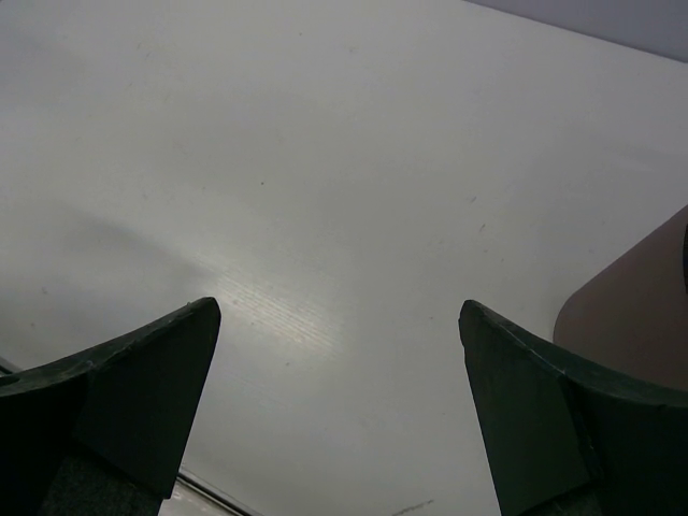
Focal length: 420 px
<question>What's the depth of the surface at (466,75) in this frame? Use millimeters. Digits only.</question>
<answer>557</answer>
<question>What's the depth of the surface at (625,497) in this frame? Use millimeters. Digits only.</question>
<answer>62</answer>
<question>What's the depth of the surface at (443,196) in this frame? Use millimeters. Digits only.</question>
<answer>501</answer>
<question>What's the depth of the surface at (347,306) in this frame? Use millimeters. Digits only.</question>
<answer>466</answer>
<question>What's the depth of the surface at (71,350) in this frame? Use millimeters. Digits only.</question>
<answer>473</answer>
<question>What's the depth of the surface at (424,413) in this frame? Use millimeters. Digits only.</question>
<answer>424</answer>
